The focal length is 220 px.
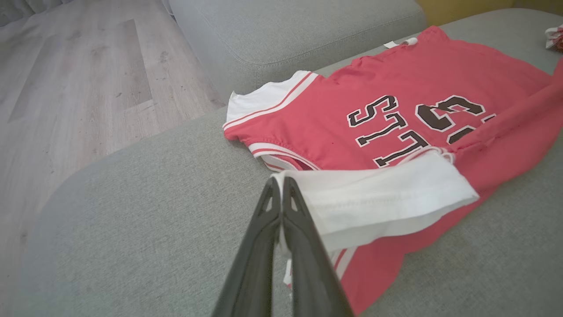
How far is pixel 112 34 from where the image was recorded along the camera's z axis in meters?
1.460

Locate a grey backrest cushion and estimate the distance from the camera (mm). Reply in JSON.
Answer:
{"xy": [290, 31], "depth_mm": 467}

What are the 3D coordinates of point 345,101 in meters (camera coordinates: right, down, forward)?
(0.082, -0.085, 0.273)

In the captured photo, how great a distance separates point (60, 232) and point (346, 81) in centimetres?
39.8

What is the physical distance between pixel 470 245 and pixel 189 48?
4.765ft

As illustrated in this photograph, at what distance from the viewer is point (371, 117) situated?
24.8 centimetres

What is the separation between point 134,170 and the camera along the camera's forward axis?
0.263m

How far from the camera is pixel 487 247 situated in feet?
0.546

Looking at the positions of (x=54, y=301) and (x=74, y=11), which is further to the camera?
(x=74, y=11)

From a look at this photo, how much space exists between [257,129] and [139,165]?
0.515 feet

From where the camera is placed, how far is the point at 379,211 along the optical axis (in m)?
0.118

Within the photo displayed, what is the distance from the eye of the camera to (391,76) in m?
0.292

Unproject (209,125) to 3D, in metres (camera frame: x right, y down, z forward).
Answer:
(-0.101, -0.059, 0.302)

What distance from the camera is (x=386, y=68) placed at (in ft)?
0.989

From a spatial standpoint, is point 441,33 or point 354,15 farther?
point 354,15

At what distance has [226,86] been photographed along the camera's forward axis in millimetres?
561

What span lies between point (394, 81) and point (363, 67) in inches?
1.94

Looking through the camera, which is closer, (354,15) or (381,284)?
(381,284)
